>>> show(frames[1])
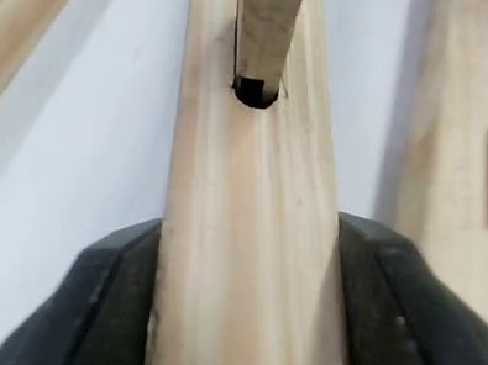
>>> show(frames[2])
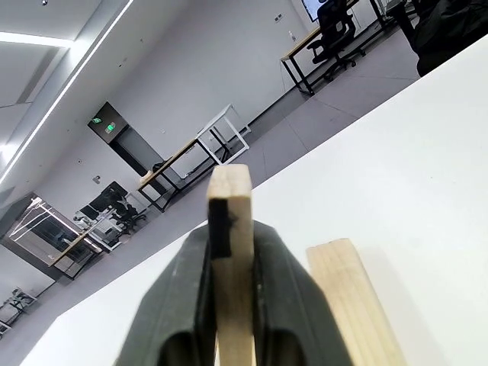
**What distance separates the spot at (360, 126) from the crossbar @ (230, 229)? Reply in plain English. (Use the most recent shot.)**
Around 36.4 centimetres, point to point.

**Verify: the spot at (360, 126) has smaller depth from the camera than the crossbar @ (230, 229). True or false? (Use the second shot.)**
false

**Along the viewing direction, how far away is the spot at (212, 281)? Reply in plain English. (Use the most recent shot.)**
Around 6.6 centimetres.

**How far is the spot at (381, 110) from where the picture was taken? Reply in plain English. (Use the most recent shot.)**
Depth: 34.2 centimetres.

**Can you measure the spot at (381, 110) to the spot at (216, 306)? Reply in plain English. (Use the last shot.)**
Around 38.5 centimetres, point to point.

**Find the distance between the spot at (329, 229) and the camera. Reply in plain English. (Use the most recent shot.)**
Its depth is about 23.7 centimetres.

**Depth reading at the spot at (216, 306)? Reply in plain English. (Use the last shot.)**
Maybe 6.9 centimetres.

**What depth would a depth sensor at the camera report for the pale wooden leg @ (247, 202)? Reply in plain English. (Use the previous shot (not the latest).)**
8.8 centimetres.

